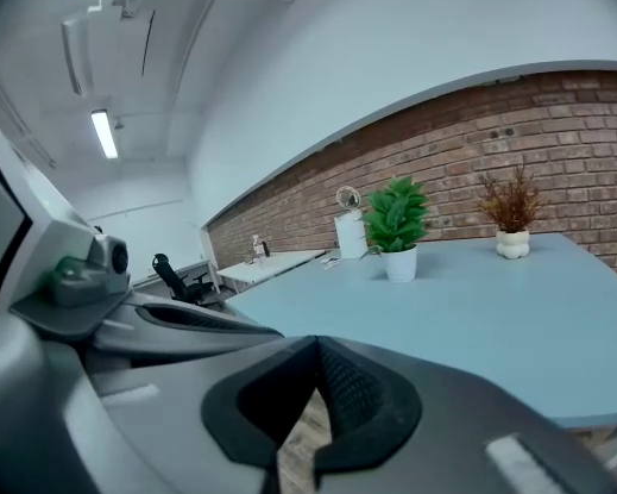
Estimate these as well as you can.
What's the depth of the plant at [396, 229] in this frame (centimeters)? Answer: 41.8 centimetres.
Let me know the depth of the spot at [178, 295]. I need it in centimeters. Answer: 204.4 centimetres.
How far off is the spot at [189, 257] from whoever took this picture (centimeters)? Answer: 317.9 centimetres.
